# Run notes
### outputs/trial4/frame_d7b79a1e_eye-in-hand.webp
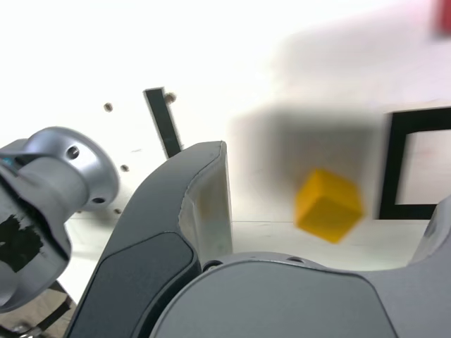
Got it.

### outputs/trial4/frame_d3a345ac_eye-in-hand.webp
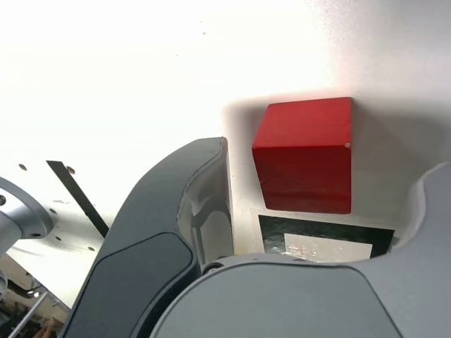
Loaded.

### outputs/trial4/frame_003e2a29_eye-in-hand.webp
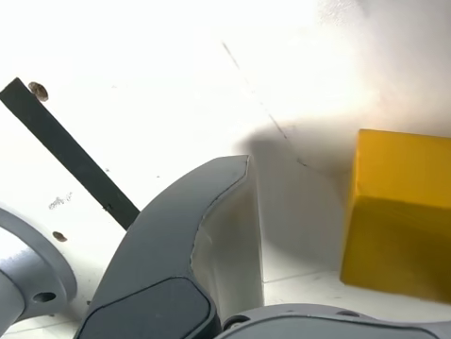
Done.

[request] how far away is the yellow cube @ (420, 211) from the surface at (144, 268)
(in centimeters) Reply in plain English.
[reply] Approximately 7.4cm.
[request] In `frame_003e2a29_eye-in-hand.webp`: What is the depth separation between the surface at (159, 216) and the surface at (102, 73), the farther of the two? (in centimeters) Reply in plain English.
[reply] By about 6.3cm.
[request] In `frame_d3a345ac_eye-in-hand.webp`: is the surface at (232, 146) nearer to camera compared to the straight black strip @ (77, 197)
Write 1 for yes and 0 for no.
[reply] 1
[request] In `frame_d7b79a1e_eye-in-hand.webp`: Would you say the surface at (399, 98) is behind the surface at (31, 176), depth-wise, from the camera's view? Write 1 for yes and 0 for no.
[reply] 0
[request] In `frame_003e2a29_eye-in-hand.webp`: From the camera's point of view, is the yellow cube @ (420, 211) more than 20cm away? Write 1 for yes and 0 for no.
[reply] 0
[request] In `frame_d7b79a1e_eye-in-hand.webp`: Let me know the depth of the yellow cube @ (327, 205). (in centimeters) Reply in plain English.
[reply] It's roughly 20.9cm from the lens.
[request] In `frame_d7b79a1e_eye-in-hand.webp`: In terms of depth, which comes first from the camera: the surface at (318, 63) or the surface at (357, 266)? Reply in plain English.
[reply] The surface at (318, 63) is the nearer one.
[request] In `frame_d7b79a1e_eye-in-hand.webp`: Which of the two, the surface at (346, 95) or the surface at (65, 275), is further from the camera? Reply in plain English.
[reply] The surface at (65, 275), I'd say.
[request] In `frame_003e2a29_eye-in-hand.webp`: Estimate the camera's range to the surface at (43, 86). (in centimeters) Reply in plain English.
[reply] I'd say 16.9cm.
